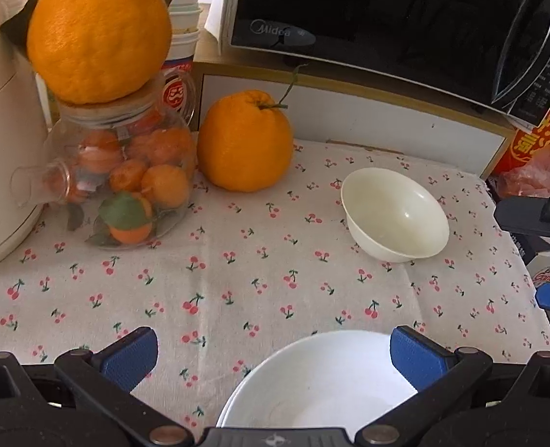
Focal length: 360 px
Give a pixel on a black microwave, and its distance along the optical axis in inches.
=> (403, 8), 11.9 inches
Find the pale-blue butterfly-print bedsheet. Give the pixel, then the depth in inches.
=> I don't see any pale-blue butterfly-print bedsheet in this image.
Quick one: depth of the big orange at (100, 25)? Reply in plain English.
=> Measured from the camera, the big orange at (100, 25) is 6.0 inches away.
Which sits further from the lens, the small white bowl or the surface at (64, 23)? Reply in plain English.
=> In terms of distance to the camera, between the surface at (64, 23) and the small white bowl the larger belongs to the small white bowl.
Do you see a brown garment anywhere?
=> No.
